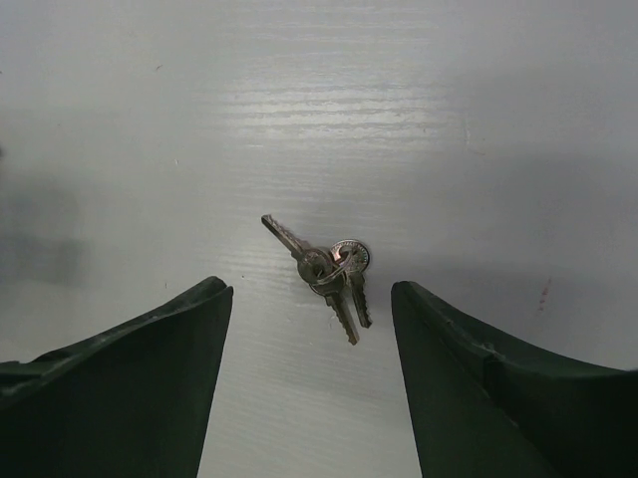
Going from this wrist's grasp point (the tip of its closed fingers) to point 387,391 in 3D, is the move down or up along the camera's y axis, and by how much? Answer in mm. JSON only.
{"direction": "down", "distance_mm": 58}

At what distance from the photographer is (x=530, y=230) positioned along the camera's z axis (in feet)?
0.522

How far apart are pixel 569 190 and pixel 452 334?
0.334ft

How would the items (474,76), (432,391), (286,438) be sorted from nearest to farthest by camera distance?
(432,391) < (474,76) < (286,438)

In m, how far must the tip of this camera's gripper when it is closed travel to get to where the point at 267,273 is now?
0.052

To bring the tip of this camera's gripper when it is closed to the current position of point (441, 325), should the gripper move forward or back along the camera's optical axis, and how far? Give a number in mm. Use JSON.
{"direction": "back", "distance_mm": 54}

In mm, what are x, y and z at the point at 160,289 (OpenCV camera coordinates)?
(-86, 30, 217)

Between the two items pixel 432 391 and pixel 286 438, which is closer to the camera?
pixel 432 391

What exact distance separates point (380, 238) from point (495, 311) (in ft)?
0.193

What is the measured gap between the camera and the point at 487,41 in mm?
151

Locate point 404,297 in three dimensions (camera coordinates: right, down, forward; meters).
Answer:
(0.029, 0.020, 0.129)

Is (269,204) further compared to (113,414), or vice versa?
(269,204)

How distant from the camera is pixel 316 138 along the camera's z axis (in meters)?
0.177

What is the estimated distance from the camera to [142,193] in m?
0.208

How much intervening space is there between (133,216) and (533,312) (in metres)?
0.203

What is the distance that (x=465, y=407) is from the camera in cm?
7.9

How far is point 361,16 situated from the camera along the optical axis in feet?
0.532

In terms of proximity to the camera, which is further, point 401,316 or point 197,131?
point 197,131

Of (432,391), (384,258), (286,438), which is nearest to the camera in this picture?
(432,391)

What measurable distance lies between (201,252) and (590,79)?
185mm

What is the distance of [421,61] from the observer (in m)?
0.159

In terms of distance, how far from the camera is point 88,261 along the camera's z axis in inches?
8.97

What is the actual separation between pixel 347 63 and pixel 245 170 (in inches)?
2.66

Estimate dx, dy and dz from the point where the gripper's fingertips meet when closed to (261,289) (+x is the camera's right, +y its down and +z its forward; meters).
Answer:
(-0.025, 0.009, 0.050)

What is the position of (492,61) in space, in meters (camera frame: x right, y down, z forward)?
(0.069, -0.068, 0.152)

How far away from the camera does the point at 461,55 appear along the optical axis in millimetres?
154

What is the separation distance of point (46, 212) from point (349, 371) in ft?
0.649
